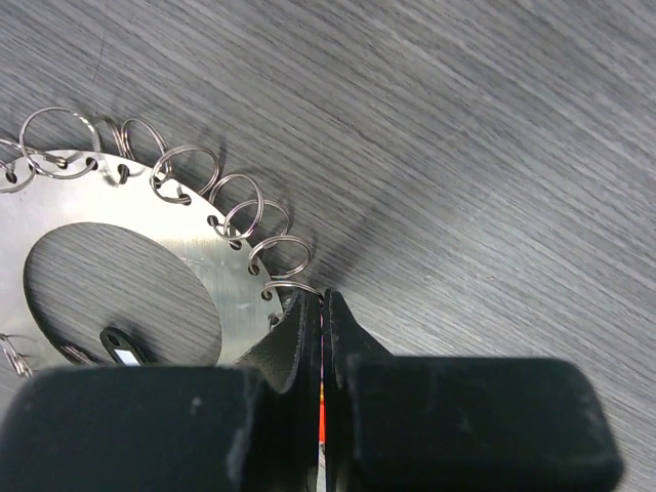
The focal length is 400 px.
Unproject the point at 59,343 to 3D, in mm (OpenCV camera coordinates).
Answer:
(-126, 45, 187)

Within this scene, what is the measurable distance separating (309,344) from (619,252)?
0.114 metres

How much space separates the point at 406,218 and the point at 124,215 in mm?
103

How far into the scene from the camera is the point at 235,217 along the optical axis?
0.474 ft

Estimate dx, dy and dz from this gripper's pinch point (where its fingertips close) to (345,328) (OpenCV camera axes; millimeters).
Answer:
(8, 2, -47)

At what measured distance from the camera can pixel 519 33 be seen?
4.27 inches

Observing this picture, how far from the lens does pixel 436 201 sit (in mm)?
134

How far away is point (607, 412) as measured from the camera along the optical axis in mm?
172

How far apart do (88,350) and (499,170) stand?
0.192 m

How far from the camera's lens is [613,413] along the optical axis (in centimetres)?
17.2

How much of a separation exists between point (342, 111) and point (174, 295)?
0.331ft

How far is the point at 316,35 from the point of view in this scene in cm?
11.4

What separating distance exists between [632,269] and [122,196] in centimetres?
18.2

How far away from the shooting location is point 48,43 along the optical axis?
12.3 centimetres

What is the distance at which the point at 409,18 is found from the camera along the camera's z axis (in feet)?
0.359

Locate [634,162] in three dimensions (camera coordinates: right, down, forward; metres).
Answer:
(0.093, -0.026, 0.121)

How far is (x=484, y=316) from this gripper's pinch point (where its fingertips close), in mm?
64

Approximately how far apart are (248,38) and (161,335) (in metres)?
0.128

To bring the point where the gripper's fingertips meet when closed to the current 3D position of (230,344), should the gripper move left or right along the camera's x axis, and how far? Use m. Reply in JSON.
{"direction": "left", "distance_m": 0.040}

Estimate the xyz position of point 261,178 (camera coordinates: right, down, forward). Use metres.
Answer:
(-0.023, -0.024, 0.137)

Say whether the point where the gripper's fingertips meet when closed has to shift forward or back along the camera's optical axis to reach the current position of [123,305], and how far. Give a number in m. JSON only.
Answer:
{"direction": "forward", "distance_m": 0.022}

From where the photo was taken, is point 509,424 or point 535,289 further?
point 535,289

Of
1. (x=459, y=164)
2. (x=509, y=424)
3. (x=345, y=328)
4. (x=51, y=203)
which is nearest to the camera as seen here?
(x=509, y=424)

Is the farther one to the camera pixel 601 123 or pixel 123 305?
pixel 123 305

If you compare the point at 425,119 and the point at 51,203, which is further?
the point at 51,203

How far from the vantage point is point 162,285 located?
0.163m

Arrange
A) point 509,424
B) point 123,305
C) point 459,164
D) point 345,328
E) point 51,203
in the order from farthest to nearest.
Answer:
1. point 123,305
2. point 51,203
3. point 459,164
4. point 345,328
5. point 509,424
